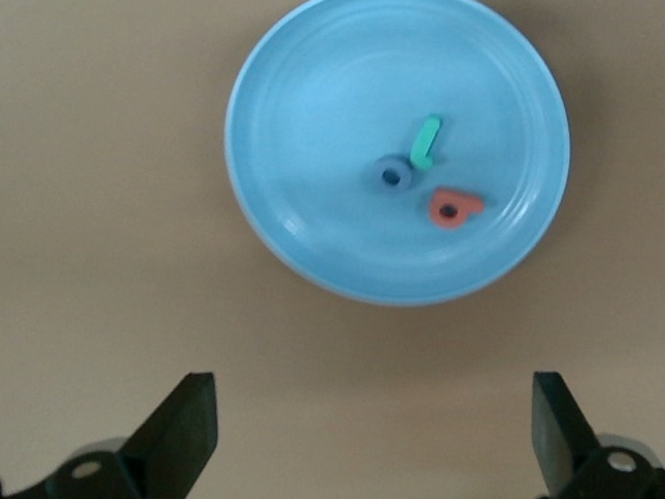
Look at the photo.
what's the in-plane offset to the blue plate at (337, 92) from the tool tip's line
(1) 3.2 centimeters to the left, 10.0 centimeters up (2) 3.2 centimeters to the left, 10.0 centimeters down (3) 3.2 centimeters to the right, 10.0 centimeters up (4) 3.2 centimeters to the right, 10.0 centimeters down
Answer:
1
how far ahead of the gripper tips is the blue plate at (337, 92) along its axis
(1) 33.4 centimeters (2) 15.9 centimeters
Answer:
2
